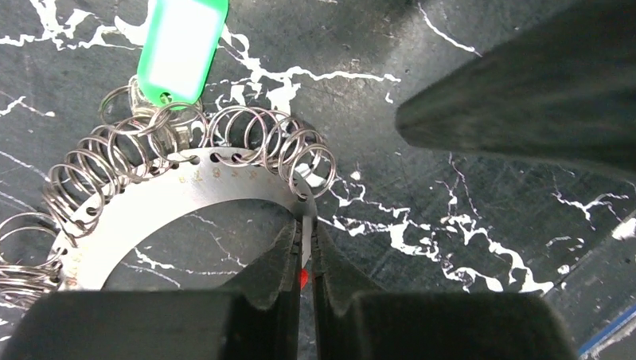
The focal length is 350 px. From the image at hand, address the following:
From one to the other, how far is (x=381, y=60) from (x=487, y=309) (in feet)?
0.384

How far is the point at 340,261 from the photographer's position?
0.316 feet

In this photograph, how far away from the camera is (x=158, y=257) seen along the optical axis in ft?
0.501

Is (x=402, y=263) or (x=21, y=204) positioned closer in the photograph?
(x=21, y=204)

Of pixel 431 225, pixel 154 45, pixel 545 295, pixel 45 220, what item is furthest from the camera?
pixel 545 295

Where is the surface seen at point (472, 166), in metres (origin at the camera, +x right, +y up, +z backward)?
(0.071, 0.006, -0.160)

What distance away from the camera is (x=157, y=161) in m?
0.133

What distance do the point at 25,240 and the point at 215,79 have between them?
0.106 m

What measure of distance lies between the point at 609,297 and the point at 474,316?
25.7 cm

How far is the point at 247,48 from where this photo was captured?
0.409 ft

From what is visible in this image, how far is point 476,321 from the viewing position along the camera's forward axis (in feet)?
0.104

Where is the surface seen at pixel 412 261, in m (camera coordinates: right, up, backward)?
(0.049, -0.042, -0.177)

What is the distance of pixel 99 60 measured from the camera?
0.388 feet

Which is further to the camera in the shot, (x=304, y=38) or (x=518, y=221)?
(x=518, y=221)

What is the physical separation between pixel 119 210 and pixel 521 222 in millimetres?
191

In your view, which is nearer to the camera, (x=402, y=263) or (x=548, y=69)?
(x=548, y=69)

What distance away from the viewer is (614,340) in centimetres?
23.1

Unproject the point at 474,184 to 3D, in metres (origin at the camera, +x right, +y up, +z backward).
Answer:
(0.074, -0.002, -0.164)

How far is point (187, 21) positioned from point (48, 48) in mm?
48

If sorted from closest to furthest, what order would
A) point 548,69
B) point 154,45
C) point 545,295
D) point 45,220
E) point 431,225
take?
point 548,69, point 154,45, point 45,220, point 431,225, point 545,295

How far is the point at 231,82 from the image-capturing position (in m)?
0.128

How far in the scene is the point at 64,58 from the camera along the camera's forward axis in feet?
0.382

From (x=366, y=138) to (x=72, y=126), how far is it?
0.373ft
